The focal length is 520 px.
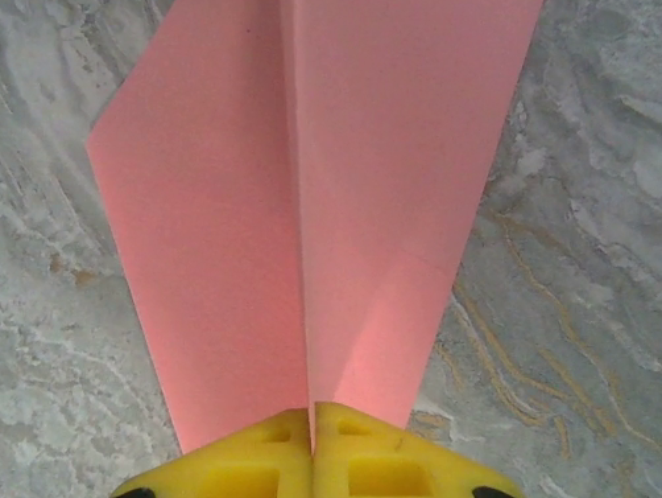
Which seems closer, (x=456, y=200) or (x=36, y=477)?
(x=36, y=477)

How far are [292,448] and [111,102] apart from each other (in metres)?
0.10

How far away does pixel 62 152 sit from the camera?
127 millimetres

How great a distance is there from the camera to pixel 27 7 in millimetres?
139

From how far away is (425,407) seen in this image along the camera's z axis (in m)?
0.11

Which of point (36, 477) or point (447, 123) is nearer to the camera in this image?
point (36, 477)

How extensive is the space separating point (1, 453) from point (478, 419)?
10.2cm

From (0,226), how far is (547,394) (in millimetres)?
133

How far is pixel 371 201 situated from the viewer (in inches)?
4.86

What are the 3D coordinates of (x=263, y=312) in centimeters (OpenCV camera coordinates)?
(-1.5, 1.4, 11.5)

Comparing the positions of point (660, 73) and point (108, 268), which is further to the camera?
point (660, 73)

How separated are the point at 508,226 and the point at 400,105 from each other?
0.133 ft

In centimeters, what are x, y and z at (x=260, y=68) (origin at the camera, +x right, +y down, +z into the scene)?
(-1.9, -4.8, 13.4)

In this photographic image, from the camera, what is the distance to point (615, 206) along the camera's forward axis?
5.14 inches

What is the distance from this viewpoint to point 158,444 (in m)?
0.11

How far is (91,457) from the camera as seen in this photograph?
10.6 centimetres

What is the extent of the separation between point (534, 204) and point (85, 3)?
134 mm

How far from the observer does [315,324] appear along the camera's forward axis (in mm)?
114

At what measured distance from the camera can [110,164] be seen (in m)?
0.13

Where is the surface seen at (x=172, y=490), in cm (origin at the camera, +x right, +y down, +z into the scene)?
(-2.0, 3.0, 6.4)
